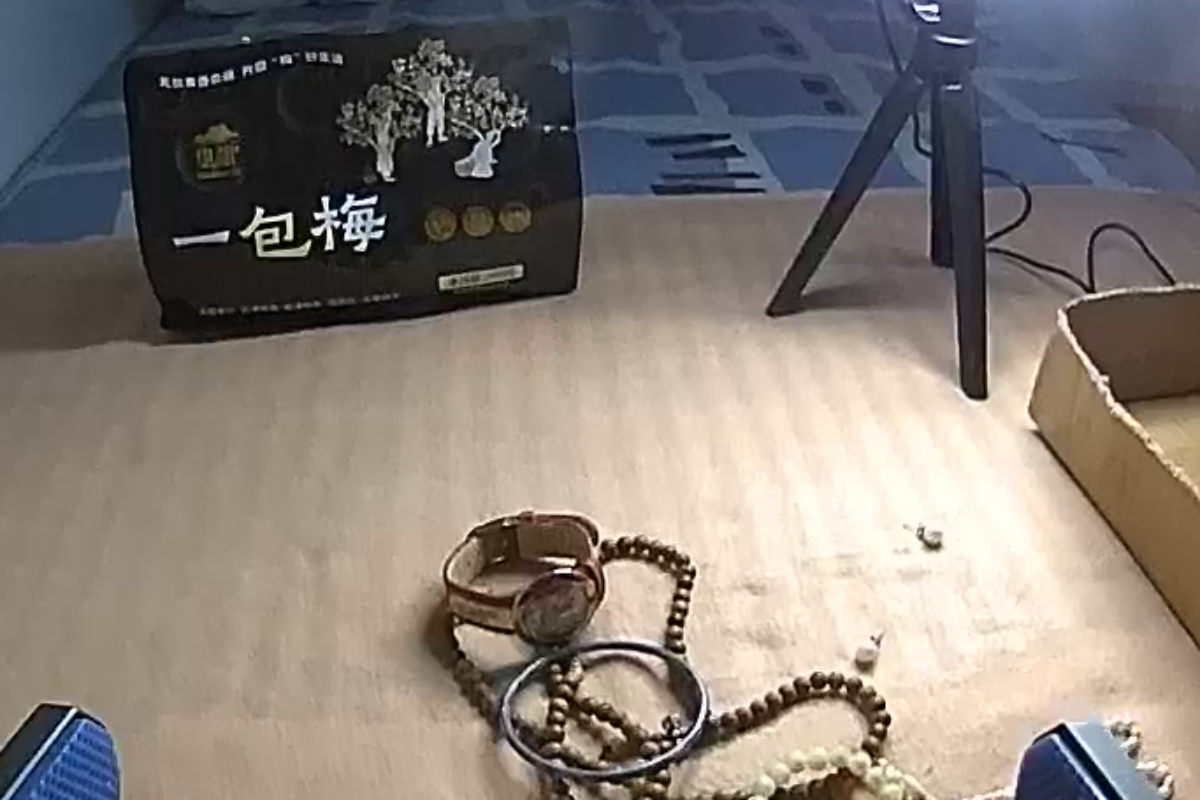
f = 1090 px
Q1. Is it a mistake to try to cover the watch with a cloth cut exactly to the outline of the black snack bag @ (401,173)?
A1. No

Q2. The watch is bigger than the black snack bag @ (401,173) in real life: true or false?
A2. False

